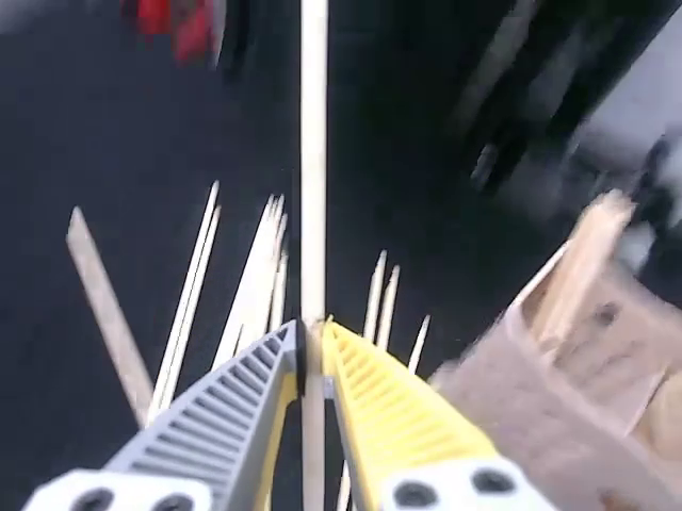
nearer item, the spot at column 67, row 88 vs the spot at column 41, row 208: the spot at column 41, row 208
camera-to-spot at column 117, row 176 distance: 434 millimeters
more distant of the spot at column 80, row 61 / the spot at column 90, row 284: the spot at column 80, row 61
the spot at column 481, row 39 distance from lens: 522 millimeters
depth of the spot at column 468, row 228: 489 millimeters
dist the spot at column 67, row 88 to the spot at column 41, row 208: 158 millimeters
